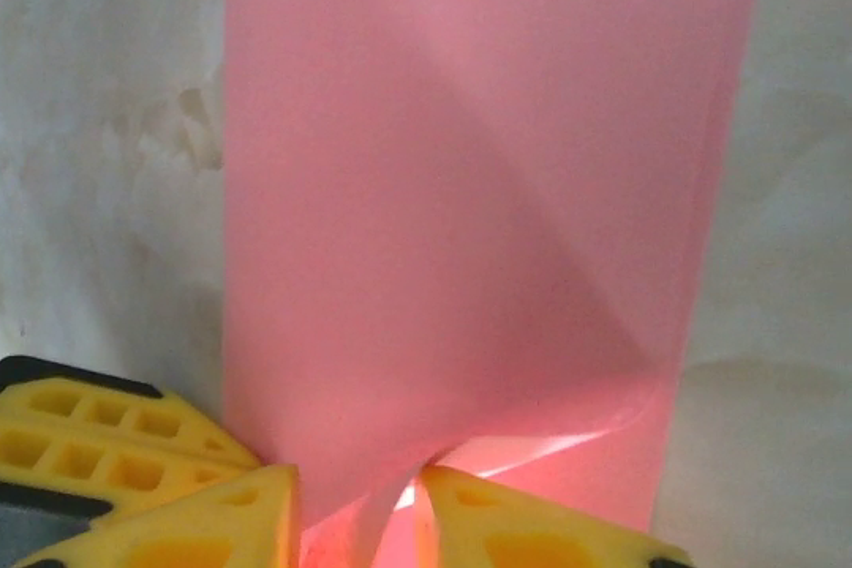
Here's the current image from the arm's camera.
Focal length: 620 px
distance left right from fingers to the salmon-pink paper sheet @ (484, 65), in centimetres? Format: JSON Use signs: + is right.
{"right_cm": 2.0}
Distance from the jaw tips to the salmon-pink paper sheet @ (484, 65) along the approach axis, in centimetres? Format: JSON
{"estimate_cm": 3.6}
